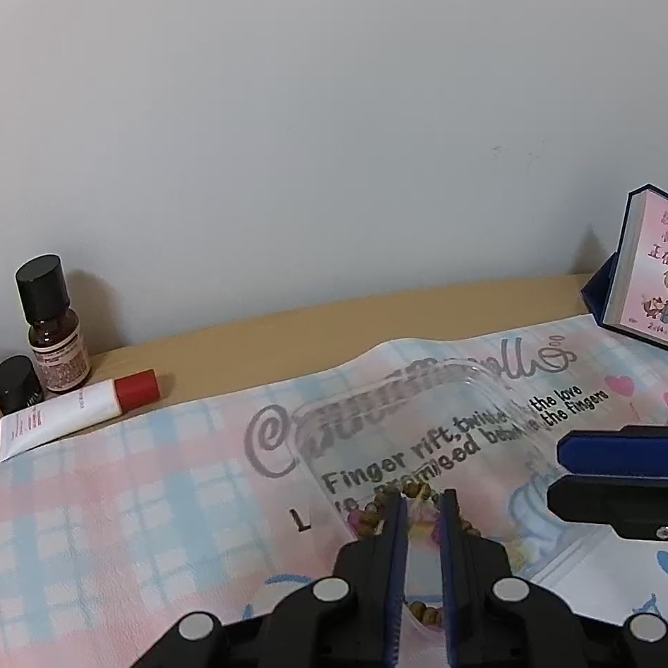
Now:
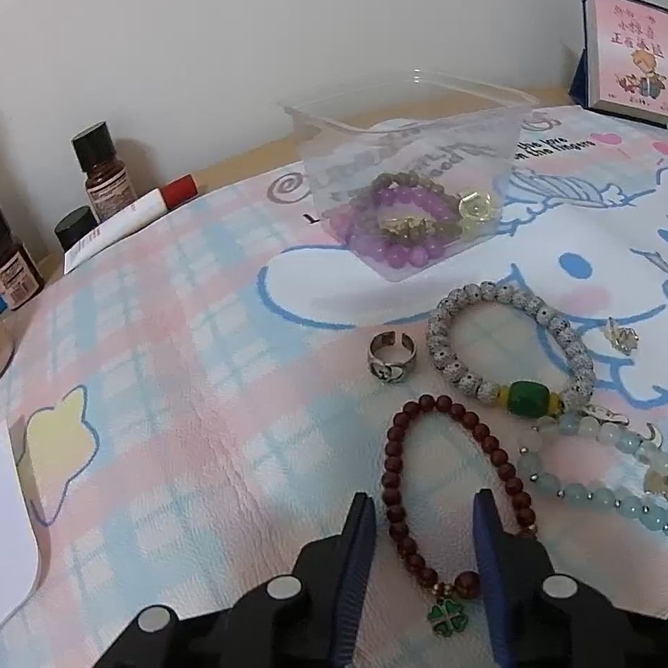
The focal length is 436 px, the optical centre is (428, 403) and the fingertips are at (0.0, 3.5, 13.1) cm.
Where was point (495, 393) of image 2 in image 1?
out of view
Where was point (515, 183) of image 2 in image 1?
[532, 504]
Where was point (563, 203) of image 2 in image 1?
[577, 539]
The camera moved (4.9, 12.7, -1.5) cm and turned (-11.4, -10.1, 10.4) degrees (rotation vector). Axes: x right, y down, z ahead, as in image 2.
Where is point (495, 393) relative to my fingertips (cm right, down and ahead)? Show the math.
In image 1: out of view, so can't triangulate
Depth by eye ≈ 14.8 cm
Right of the camera = (x − centre x) × depth / focal length = (495 − 428) × 14.8 / 436 = 2.3 cm
Down from the camera = (y − centre y) × depth / focal length = (393 − 403) × 14.8 / 436 = -0.3 cm
From the fingertips = (right, down, depth) − fingertips = (2.3, -0.3, 14.8) − (0.0, 3.5, 13.1) = (2.3, -3.8, 1.7) cm
Between the fingers? no
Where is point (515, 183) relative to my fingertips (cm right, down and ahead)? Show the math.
In image 1: (532, 504)
Lens distortion: too large to triangulate
Depth by eye ≈ 23.2 cm
Right of the camera ≈ 5.2 cm
Down from the camera ≈ -13.1 cm
From the fingertips = (right, down, depth) − fingertips = (5.2, -13.1, 23.2) − (0.0, 3.5, 13.1) = (5.2, -16.6, 10.1) cm
Between the fingers? no
